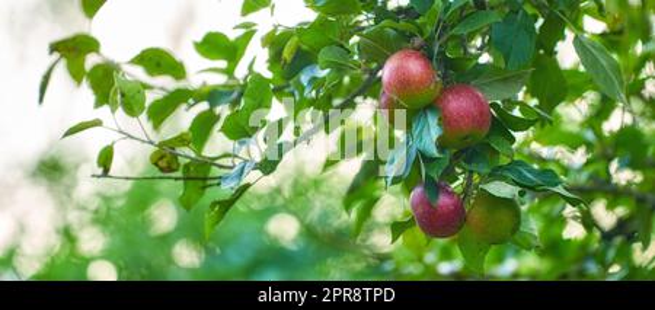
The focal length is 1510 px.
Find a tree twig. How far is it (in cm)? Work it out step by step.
Pixel: (171, 149)
Endpoints: (104, 127), (232, 168)
Size in pixels = √((232 − 104)² + (168 − 127)²) = 134 px
Actual size ≈ 16.5 cm
Distance = focal length × actual size ÷ size in pixels = 1510 × 16.5 ÷ 134 = 185.9 cm
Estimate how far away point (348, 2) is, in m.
1.699
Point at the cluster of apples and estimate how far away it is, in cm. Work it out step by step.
Pixel: (456, 134)
Endpoints: (408, 50), (489, 243)
Size in pixels = √((489 − 408)² + (243 − 50)²) = 209 px
Actual size ≈ 22.6 cm
Distance = focal length × actual size ÷ size in pixels = 1510 × 22.6 ÷ 209 = 163.3 cm
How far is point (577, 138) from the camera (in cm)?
238.3
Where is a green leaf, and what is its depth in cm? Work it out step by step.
Pixel: (527, 175)
Endpoints: (494, 169), (561, 182)
Size in pixels = √((561 − 494)² + (182 − 169)²) = 68 px
Actual size ≈ 7.2 cm
Distance = focal length × actual size ÷ size in pixels = 1510 × 7.2 ÷ 68 = 159.9 cm
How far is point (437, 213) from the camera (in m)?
1.634
